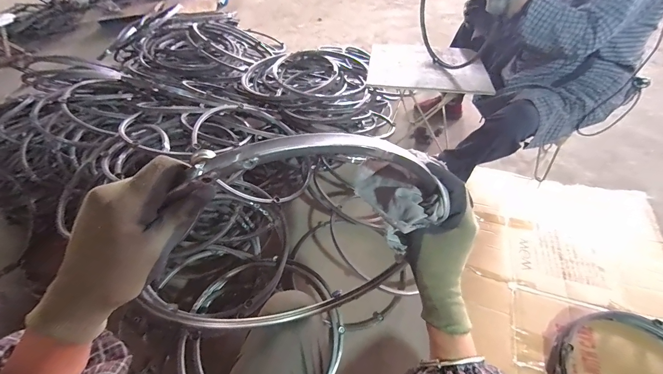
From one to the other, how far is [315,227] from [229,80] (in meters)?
0.932

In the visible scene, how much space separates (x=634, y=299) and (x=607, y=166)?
3.311 ft

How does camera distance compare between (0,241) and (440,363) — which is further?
(0,241)

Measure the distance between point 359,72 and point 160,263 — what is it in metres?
1.482

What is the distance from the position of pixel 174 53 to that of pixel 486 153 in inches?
60.05

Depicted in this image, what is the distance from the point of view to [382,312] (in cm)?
91.2

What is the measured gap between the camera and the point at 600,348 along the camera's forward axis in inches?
33.79

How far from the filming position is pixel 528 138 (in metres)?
0.937

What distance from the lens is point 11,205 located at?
123.7 centimetres

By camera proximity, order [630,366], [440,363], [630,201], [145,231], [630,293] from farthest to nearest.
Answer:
1. [630,201]
2. [630,293]
3. [630,366]
4. [440,363]
5. [145,231]

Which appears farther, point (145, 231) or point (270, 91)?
point (270, 91)

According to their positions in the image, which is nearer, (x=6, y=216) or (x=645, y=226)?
(x=645, y=226)

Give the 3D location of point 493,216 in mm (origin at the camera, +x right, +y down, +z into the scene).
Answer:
(649, 116, 1160)

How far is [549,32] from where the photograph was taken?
0.805 metres

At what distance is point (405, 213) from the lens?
13.03 inches

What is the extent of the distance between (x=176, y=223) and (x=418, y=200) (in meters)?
0.253

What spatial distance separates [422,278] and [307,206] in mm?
932

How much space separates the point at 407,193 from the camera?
13.55 inches

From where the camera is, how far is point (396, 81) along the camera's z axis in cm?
108.5

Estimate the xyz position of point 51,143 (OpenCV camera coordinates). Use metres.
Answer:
(-1.066, -0.164, 1.105)

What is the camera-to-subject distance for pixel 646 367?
796mm

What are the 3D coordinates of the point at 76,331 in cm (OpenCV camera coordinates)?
(-19.4, 10.9, 22.0)

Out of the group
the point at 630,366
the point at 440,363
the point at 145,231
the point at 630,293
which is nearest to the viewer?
the point at 145,231
